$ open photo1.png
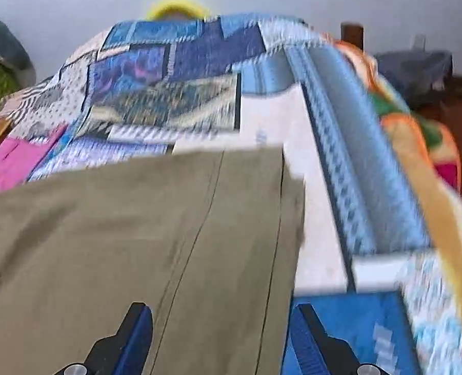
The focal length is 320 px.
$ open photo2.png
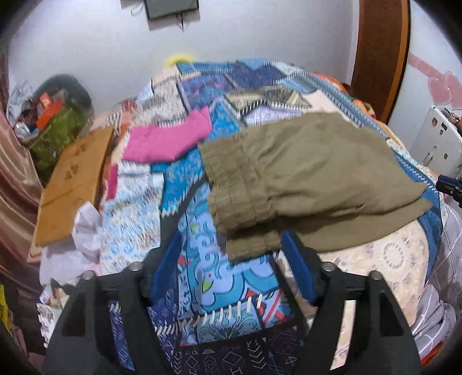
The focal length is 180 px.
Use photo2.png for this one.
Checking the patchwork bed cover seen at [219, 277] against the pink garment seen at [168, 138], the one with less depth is the patchwork bed cover.
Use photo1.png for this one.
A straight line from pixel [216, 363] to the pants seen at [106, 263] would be 0.109m long.
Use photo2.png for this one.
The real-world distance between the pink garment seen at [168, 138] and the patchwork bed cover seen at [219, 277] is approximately 0.388m.
